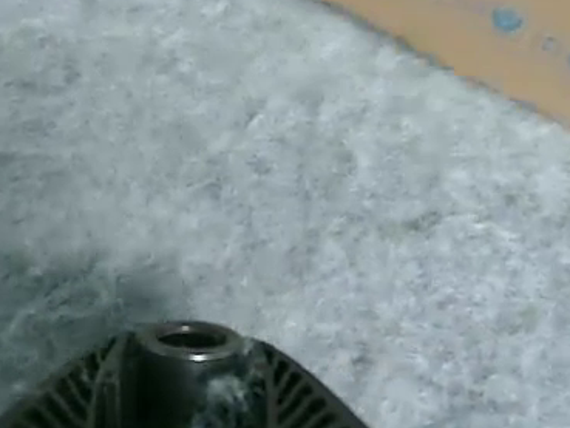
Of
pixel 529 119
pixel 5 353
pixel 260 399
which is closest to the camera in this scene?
pixel 260 399

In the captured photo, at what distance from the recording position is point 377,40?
0.221 m

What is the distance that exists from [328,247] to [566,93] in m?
0.078

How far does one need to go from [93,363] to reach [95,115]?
10.5 cm

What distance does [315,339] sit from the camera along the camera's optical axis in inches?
6.91

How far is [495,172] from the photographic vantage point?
202 millimetres

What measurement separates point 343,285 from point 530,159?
0.067 meters

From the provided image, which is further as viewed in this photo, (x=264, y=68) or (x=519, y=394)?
(x=264, y=68)

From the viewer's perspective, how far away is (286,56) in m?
0.216

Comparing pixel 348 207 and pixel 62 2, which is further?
pixel 62 2

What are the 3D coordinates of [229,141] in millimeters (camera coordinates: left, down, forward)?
(16, -21, 200)

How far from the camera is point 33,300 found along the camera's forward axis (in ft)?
0.570

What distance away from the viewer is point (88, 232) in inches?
7.23

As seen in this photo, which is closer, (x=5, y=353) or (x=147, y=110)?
(x=5, y=353)

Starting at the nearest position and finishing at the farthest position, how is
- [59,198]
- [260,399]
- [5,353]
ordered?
[260,399] → [5,353] → [59,198]

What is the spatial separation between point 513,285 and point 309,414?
0.097 metres

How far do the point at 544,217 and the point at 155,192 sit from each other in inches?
4.19

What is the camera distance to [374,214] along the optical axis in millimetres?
193

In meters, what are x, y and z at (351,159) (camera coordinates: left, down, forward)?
(-0.019, -0.015, 0.200)

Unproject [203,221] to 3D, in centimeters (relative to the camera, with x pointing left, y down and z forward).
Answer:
(2.2, 0.2, 18.8)

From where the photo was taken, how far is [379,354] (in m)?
0.175

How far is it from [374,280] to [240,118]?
62mm

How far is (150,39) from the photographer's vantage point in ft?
0.706
